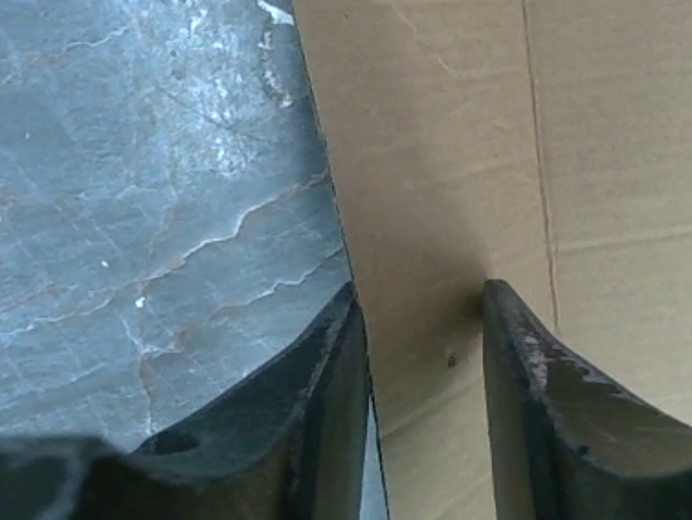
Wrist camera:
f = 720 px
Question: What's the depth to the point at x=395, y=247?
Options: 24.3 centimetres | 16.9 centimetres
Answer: 16.9 centimetres

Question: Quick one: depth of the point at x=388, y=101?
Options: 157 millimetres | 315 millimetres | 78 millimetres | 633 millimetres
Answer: 157 millimetres

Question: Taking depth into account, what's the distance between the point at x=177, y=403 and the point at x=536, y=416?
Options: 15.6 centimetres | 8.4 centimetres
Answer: 15.6 centimetres

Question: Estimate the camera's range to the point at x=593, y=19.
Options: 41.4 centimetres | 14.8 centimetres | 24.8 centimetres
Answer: 14.8 centimetres

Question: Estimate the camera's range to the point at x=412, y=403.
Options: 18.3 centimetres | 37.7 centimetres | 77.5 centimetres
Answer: 18.3 centimetres

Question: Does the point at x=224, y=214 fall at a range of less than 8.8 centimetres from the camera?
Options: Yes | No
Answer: No

